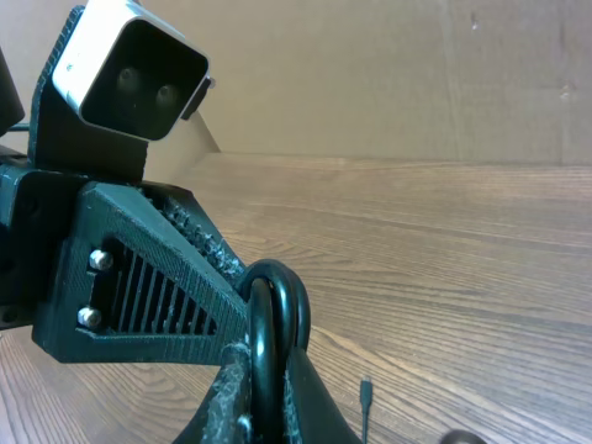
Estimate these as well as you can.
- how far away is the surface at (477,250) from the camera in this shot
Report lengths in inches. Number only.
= 21.0
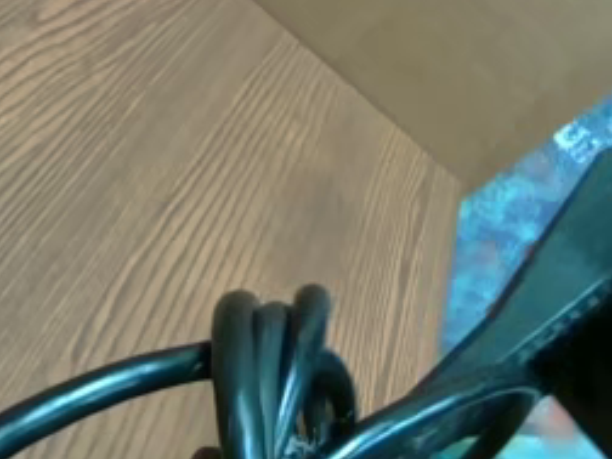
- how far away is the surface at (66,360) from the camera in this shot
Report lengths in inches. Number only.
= 17.6
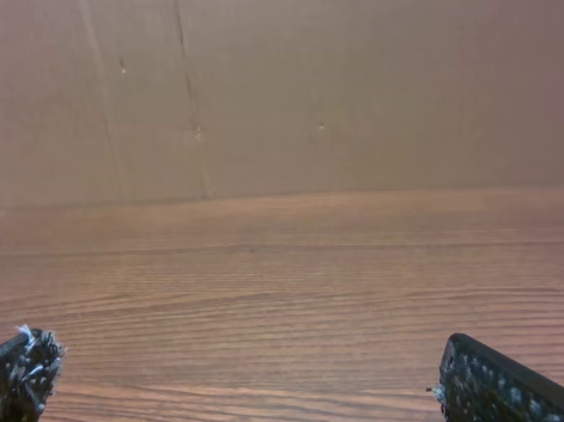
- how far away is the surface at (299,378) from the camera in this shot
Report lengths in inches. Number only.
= 12.2
